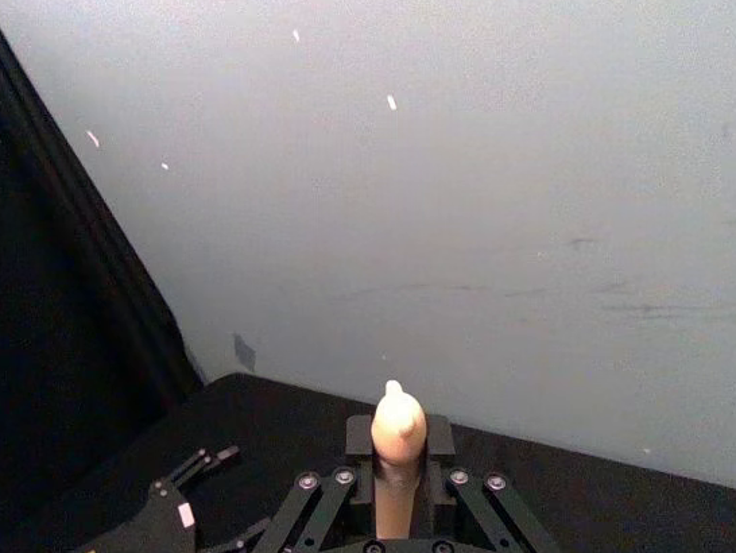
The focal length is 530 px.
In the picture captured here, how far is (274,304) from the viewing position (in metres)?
0.737

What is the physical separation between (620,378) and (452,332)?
16.3 cm

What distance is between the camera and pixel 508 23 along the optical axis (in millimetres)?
354

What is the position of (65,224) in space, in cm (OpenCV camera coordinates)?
(-51.2, -8.8, 89.6)

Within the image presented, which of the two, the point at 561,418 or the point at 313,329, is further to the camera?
the point at 313,329

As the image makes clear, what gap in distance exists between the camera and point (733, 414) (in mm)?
391

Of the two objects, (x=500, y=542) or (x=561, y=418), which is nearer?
(x=500, y=542)

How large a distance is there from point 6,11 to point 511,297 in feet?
2.961

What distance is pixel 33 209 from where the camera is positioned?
34.50 inches

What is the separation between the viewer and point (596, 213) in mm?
382

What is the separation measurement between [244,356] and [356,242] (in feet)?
1.344

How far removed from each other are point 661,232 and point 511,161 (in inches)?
4.61

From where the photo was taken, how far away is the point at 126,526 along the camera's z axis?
0.408 m

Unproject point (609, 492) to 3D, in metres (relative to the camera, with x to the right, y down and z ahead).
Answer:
(0.203, 0.182, 0.445)

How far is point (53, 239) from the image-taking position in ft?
2.943

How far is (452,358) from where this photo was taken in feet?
1.836

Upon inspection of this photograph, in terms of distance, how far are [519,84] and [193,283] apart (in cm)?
65.6

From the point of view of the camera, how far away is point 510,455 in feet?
1.721

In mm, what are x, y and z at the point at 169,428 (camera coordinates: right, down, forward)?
(-308, 235, 830)

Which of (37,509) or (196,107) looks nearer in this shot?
(196,107)

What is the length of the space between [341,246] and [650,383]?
32.5 cm

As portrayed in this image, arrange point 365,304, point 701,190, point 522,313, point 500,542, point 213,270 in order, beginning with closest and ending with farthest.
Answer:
point 500,542 → point 701,190 → point 522,313 → point 365,304 → point 213,270

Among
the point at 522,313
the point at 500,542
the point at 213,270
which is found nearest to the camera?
the point at 500,542
